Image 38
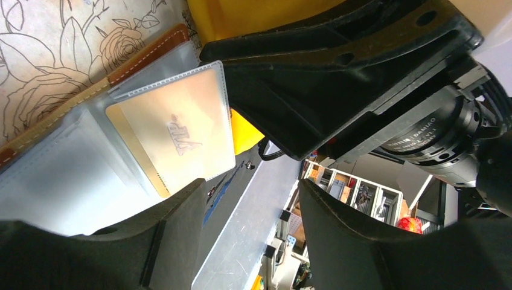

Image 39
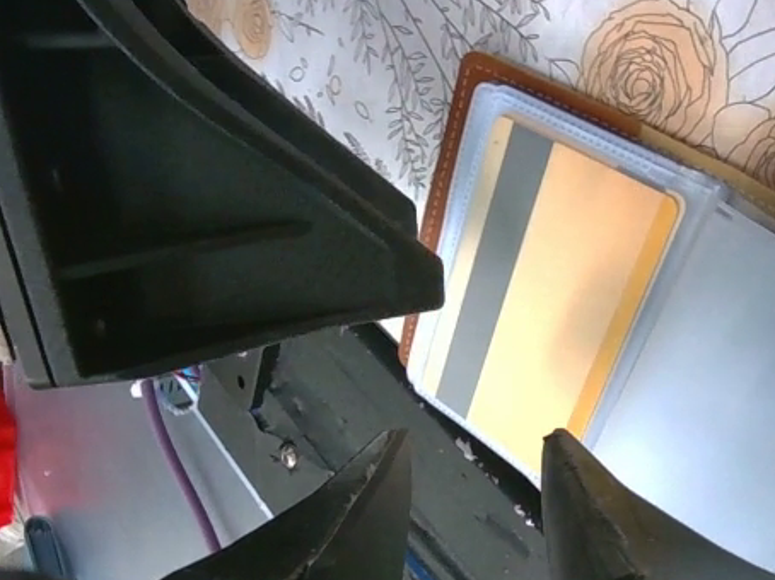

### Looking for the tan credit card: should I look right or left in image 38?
left

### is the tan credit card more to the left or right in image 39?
right

